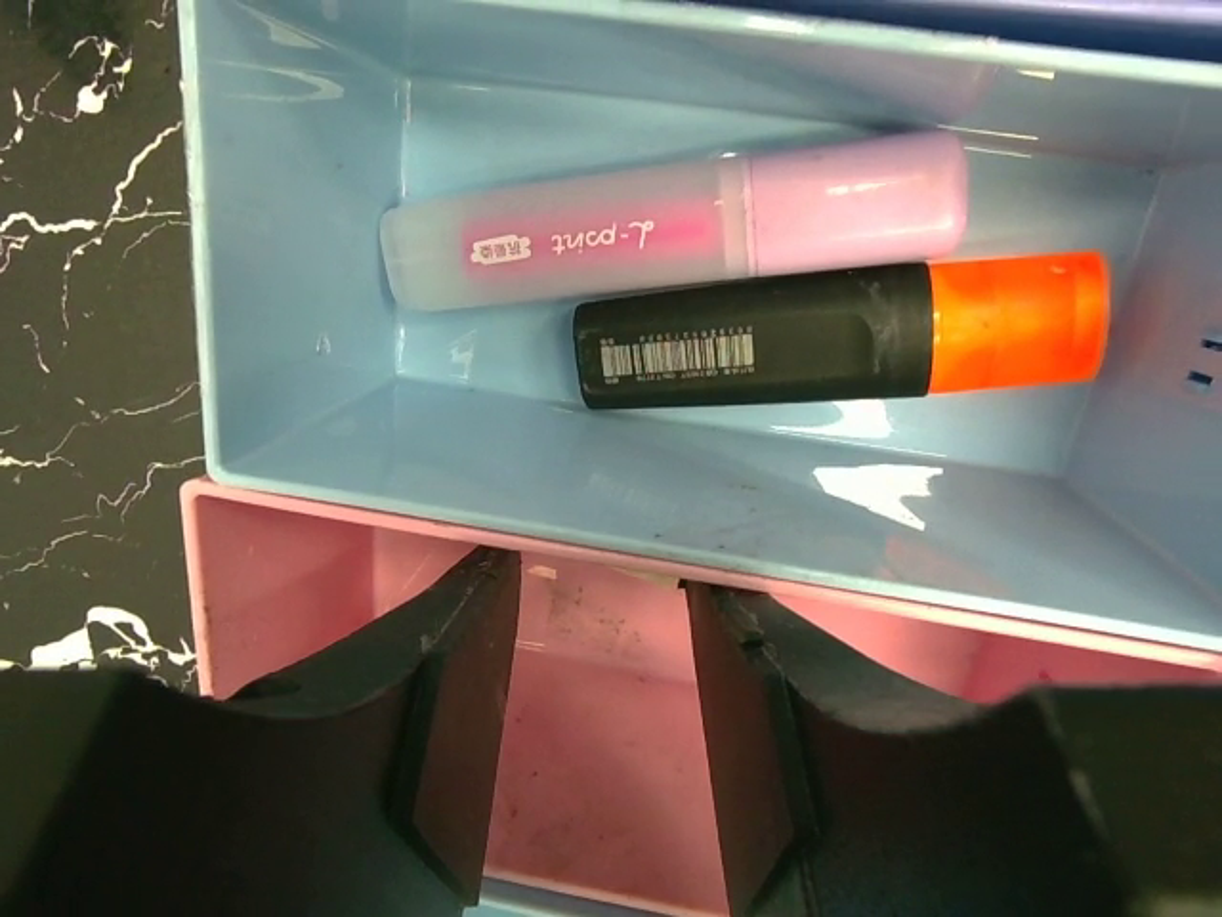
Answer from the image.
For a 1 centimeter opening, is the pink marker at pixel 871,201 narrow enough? no
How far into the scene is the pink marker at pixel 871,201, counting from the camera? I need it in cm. roughly 14.1 centimeters
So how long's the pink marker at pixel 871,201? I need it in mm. roughly 118 millimeters
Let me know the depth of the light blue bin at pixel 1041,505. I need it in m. roughly 0.153 meters
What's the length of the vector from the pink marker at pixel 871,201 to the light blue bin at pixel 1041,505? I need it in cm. roughly 7.1 centimeters
